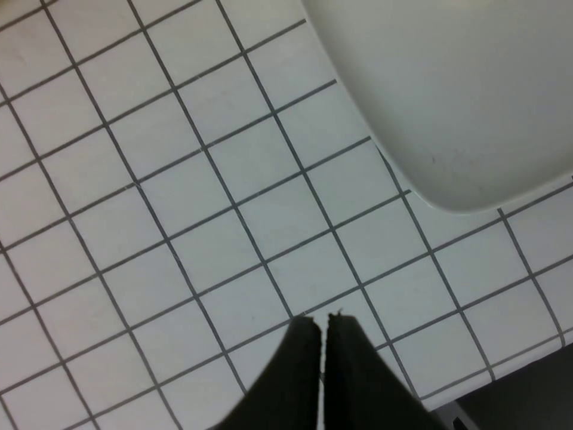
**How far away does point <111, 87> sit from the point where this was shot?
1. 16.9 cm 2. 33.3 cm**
2

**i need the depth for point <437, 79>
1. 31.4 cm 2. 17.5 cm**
1

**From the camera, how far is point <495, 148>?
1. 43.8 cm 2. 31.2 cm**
2

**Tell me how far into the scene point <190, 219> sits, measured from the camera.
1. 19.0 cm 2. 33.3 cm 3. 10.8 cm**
2

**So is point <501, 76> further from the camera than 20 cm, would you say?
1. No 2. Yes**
2

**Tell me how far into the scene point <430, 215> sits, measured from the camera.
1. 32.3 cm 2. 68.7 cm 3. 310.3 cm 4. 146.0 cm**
1

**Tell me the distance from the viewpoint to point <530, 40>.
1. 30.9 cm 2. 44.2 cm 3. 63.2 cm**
1

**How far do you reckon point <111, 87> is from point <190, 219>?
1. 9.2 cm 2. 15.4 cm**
1

